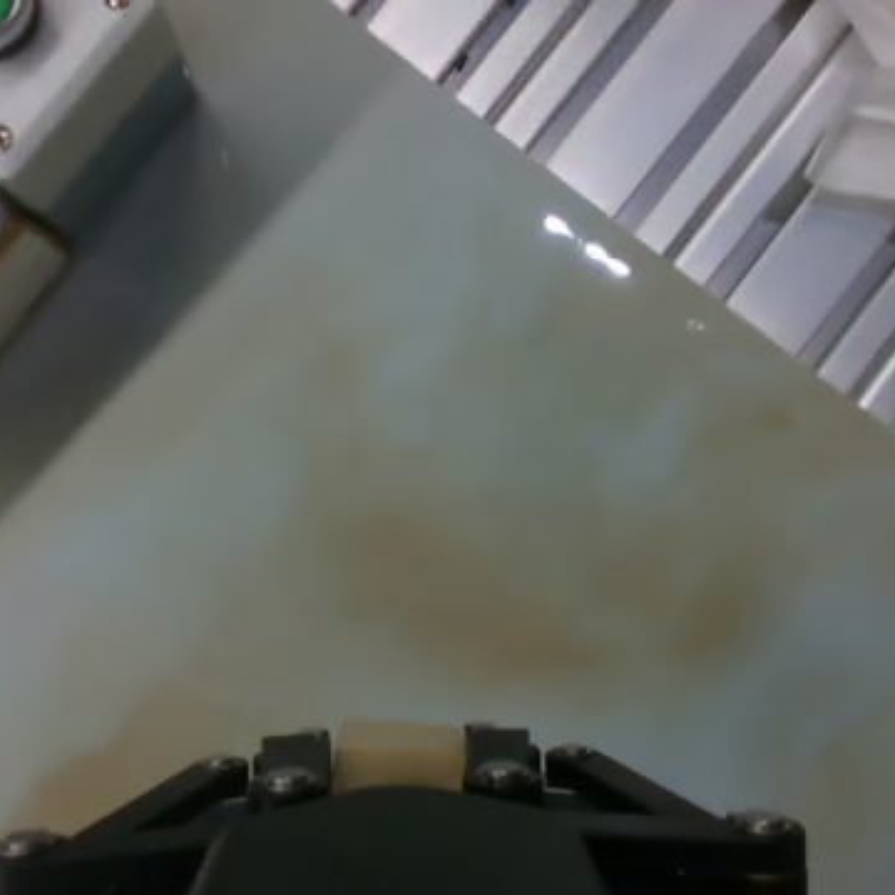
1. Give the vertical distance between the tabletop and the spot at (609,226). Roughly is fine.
0.00 m
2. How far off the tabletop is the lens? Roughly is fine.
0.38 m
